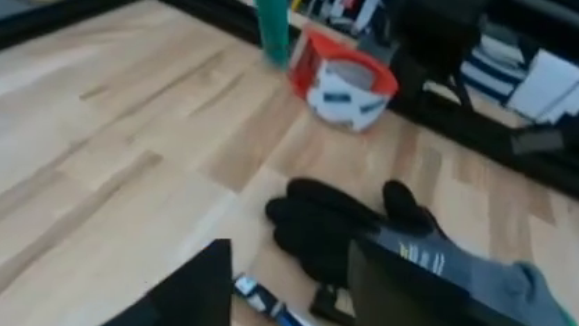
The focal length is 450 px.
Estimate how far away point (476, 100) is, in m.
0.667
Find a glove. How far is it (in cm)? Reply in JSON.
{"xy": [321, 218], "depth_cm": 34.9}
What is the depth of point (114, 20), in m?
0.540
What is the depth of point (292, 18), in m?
0.712
